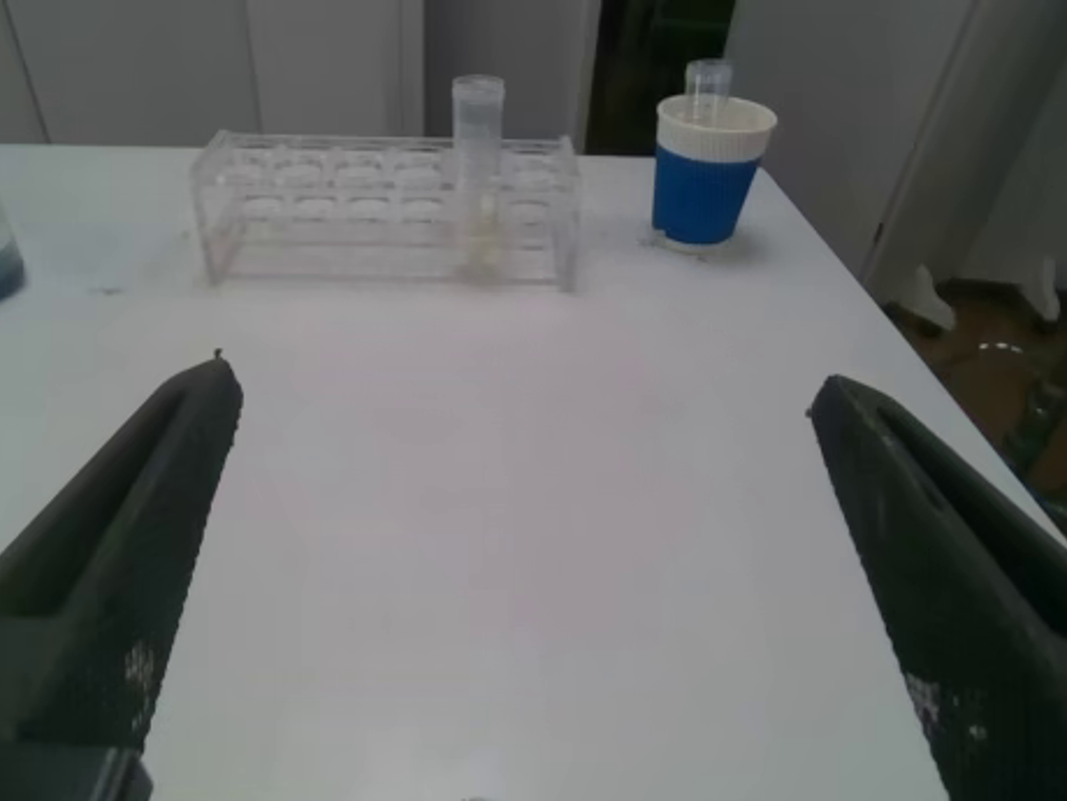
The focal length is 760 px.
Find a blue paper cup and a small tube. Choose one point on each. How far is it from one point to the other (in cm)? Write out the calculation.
Blue paper cup: pixel (708, 154), depth ≈ 48.7 cm
Small tube: pixel (708, 73), depth ≈ 51.6 cm
Offset across the image ≈ 6.7 cm
Depth offset = 51.6 − 48.7 = 2.9 cm
Straight-line distance = √(offset across the image² + depth offset²) = √(6.7² + 2.9²) = 7.3 cm
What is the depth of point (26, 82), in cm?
133.1
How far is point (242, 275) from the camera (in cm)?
49.8
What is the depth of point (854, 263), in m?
1.63
